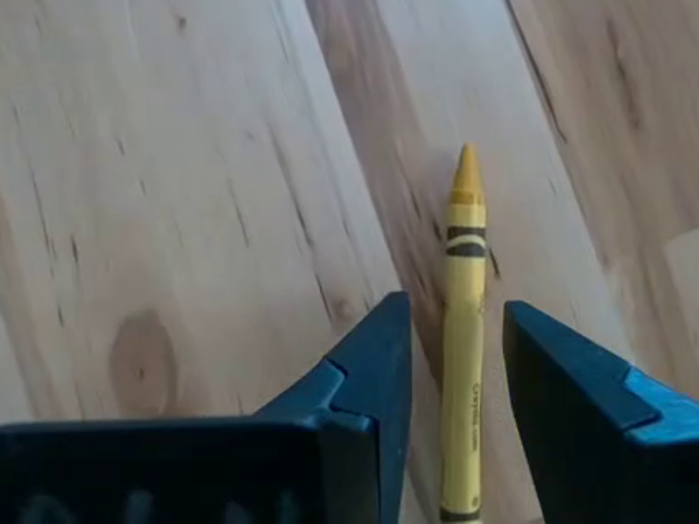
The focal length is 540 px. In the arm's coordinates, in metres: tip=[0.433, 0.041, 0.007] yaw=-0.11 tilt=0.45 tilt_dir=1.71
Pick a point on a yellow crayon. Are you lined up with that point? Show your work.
Yellow crayon: pixel (467, 211)
Going straight down, the gripper lands at: (474, 316)
Offset right in the image ~ -0.002 m
Offset up in the image ~ 0.023 m
Image right, in the arm's axes = (cos(yaw), sin(yaw)) = (cos(-0.11), sin(-0.11)) = (0.994, -0.110)
Image up, in the arm's axes = (-sin(yaw), cos(yaw)) = (0.110, 0.994)
Move = offset right * image right + offset up * image up = -0.002 * (0.994, -0.110) + 0.023 * (0.110, 0.994) = (0.001, 0.023) m
Target = tip + move = (0.433, 0.041) + (0.001, 0.023) = (0.434, 0.064) m
Distance to move = sqrt(0.001**2 + 0.023**2) = 0.023 m
Lined up (within 0.02 m)? 0.023 >= 0.02, so no
